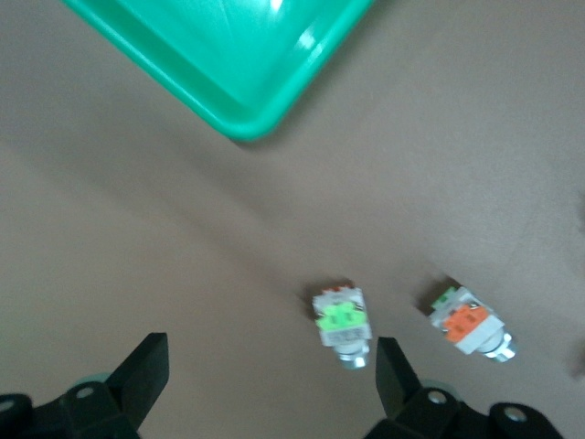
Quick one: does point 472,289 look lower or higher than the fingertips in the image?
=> higher
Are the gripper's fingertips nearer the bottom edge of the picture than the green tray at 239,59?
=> yes
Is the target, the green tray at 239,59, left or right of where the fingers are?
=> left
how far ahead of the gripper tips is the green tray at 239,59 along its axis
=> 9.0 centimetres
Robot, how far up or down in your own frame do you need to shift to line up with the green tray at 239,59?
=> 16.6 centimetres up
